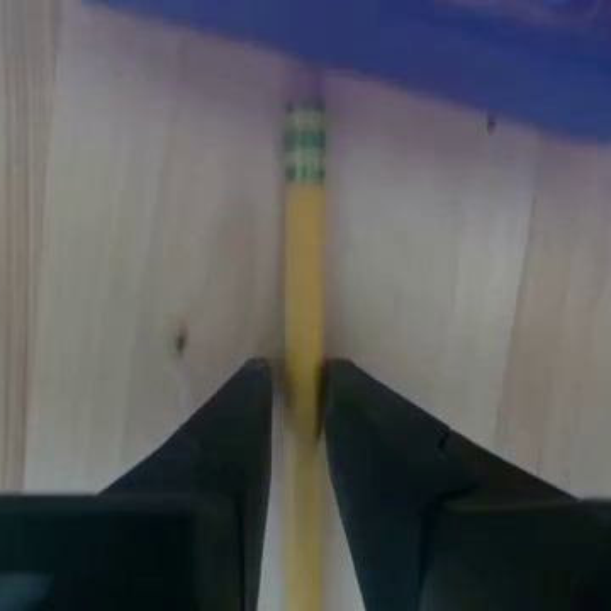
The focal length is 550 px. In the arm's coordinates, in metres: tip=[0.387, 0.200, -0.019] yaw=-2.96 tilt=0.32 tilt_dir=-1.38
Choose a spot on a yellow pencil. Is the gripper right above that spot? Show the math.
Yellow pencil: pixel (302, 270)
Spot straight below the gripper: (296, 398)
Gap right in the image ~ -0.001 m
Gap up in the image ~ 0.025 m
Image right, in the arm's axes = (cos(yaw), sin(yaw)) = (cos(-2.96), sin(-2.96)) = (-0.984, -0.181)
Image up, in the arm's axes = (-sin(yaw), cos(yaw)) = (0.181, -0.984)
Move = gap right * image right + gap up * image up = -0.001 * (-0.984, -0.181) + 0.025 * (0.181, -0.984) = (0.006, -0.024) m
Target = tip + move = (0.387, 0.200) + (0.006, -0.024) = (0.393, 0.176) m
Length of the move = sqrt(0.006**2 + (-0.024)**2) = 0.025 m
Lined up (within 0.02 m)? 0.025 >= 0.02, so no
